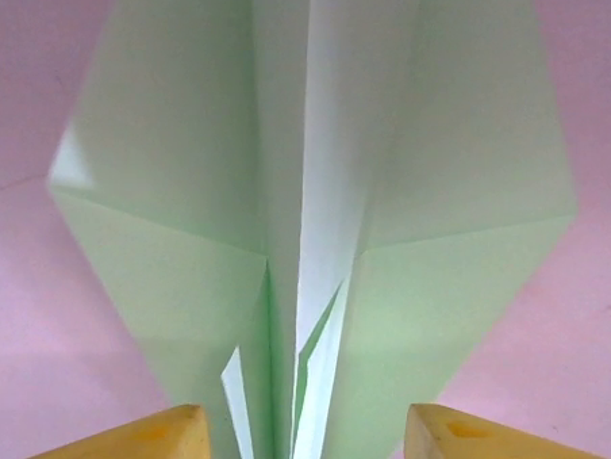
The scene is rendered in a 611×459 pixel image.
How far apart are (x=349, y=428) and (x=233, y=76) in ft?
0.332

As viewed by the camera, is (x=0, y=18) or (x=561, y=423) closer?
(x=0, y=18)

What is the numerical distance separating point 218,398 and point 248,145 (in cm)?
7.1

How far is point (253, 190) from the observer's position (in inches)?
5.56

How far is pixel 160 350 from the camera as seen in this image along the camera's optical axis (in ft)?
0.479

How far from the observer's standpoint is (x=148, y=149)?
0.138 m

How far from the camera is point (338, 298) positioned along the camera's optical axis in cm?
14.3

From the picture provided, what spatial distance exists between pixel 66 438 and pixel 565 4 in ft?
0.585

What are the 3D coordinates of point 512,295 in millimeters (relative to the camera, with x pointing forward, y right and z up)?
(147, 57, -18)

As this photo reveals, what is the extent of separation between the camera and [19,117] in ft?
0.443

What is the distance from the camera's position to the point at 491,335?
0.149 metres

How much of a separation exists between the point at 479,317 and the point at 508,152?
4.6 cm

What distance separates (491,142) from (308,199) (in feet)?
0.166

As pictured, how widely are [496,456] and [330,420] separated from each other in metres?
0.084

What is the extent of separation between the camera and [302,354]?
136mm

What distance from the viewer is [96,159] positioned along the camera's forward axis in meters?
0.138

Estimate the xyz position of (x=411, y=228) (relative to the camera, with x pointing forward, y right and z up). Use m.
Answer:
(0.143, 0.028, 0.000)

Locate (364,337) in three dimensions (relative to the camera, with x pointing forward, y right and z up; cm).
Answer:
(14.7, 1.6, -3.0)

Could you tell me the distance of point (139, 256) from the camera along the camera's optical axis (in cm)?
14.2
